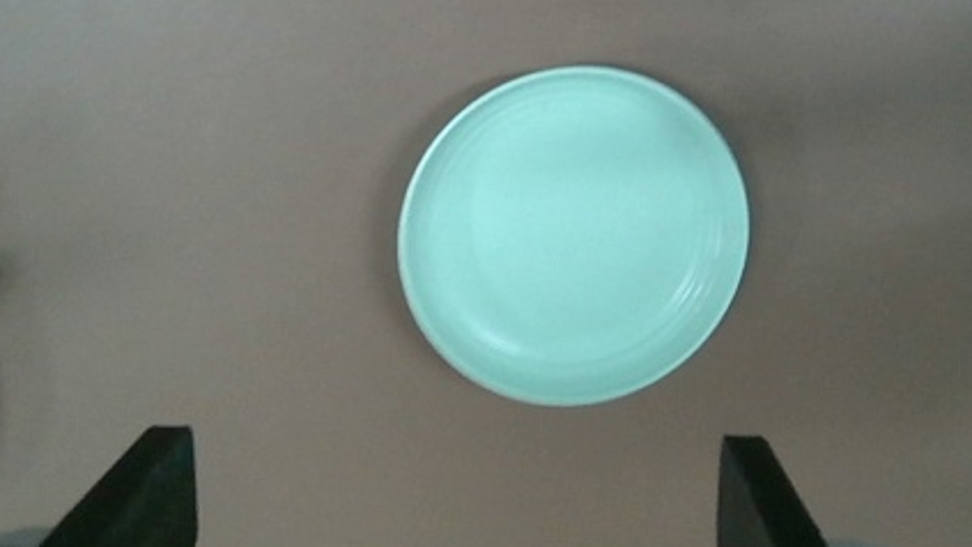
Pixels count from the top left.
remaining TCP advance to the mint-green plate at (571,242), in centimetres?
Roughly 35.9 centimetres.
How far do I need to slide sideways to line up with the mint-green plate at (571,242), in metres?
Best guess: 0.042 metres to the right.
